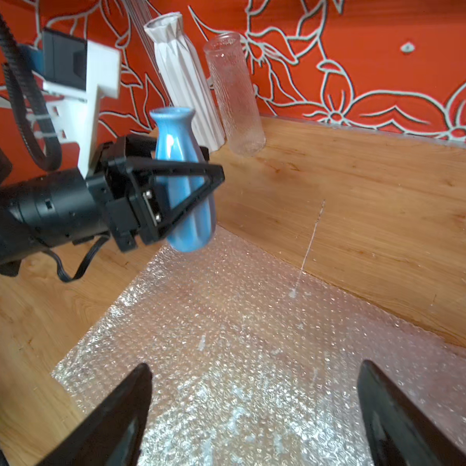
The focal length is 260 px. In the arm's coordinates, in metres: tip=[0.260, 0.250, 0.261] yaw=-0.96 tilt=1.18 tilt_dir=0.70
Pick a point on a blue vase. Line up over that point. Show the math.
Blue vase: at (169, 145)
Where the gripper would land: (305, 436)
Gap right in the image ≈ -0.083 m
Gap up in the image ≈ 0.178 m
Image right, in the arm's axes = (cos(yaw), sin(yaw)) = (cos(-0.96), sin(-0.96)) = (0.574, -0.819)
Image up, in the arm's axes = (-sin(yaw), cos(yaw)) = (0.819, 0.574)
Move = gap right · image right + gap up · image up = -0.083 · (0.574, -0.819) + 0.178 · (0.819, 0.574) = (0.098, 0.170) m
Goal = tip + move = (0.260, 0.250) + (0.098, 0.170) = (0.358, 0.420) m
Distance to move = √(0.098² + 0.170²) = 0.196 m
Lined up before the move (within 0.02 m)? 0.196 ≥ 0.02, so no
